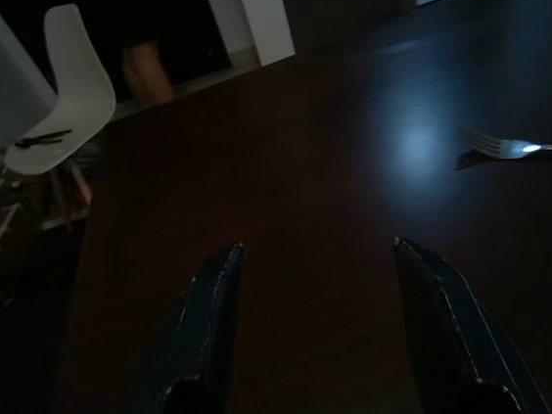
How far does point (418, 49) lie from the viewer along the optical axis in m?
0.454

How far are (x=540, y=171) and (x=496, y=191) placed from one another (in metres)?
0.035

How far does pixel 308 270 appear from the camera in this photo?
26.8cm

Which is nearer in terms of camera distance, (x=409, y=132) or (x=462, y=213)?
(x=462, y=213)

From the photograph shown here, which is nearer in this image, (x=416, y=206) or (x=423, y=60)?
(x=416, y=206)

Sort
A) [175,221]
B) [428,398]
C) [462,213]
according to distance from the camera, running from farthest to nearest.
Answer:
[175,221] → [462,213] → [428,398]

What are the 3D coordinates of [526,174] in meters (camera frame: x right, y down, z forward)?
(0.178, -0.023, 0.279)

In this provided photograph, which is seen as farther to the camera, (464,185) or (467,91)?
(467,91)

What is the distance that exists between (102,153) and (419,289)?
0.455 m

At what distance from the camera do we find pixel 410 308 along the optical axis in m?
0.096

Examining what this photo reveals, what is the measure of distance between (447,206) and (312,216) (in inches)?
3.81

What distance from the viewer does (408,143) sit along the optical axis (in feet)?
1.112

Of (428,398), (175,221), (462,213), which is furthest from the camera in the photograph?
(175,221)

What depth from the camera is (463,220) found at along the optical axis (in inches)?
10.41

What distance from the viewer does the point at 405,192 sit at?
0.297 m

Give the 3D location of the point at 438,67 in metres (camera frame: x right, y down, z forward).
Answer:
(0.172, -0.148, 0.417)

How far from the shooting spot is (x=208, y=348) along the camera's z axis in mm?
71

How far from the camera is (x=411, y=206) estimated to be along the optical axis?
0.937ft

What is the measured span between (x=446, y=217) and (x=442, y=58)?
240mm

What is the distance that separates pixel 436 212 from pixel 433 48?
26.0 centimetres

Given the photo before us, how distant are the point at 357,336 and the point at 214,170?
0.219 metres

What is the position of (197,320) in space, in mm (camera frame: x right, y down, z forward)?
(-15, 21, 76)

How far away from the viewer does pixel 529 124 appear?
314 mm
